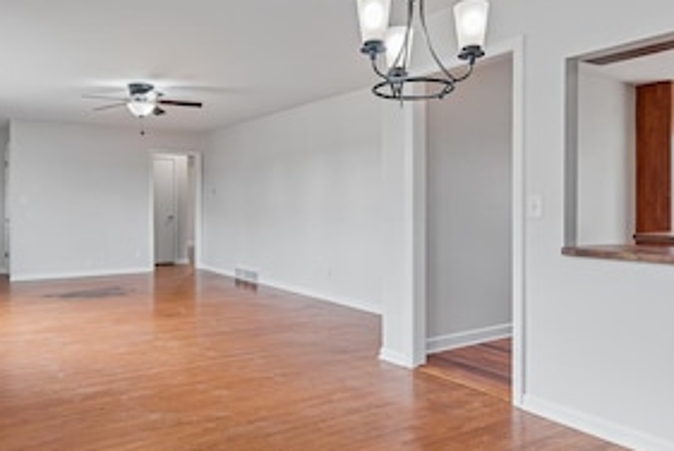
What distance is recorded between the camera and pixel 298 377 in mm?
4211

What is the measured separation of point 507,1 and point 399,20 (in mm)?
821

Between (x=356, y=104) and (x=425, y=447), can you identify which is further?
(x=356, y=104)

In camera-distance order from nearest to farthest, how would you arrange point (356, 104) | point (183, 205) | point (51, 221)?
point (356, 104)
point (51, 221)
point (183, 205)

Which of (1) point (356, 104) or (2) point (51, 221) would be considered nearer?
(1) point (356, 104)

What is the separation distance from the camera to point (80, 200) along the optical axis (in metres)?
9.00

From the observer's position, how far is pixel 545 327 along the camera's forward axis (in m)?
3.61

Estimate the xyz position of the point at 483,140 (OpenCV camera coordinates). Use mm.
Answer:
(1171, -712, 5243)

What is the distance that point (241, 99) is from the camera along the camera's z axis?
23.5 ft

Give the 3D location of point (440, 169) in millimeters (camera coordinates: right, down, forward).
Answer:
(769, -447, 4904)

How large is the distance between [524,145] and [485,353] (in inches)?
75.4

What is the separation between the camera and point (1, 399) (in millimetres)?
3546

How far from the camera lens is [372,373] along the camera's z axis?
14.4 feet

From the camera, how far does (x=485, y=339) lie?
5.30 metres

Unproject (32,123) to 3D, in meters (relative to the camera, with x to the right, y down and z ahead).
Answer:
(-4.42, -1.48, 8.56)

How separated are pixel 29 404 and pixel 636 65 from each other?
5177mm

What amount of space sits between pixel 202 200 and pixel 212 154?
2.58ft

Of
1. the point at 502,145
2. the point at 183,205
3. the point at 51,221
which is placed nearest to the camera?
the point at 502,145

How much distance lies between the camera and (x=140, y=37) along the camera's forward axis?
4490 mm

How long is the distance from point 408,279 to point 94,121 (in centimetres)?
603

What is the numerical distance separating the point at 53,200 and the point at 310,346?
5.55 m

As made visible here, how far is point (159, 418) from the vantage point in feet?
10.9

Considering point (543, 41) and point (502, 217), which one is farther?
point (502, 217)
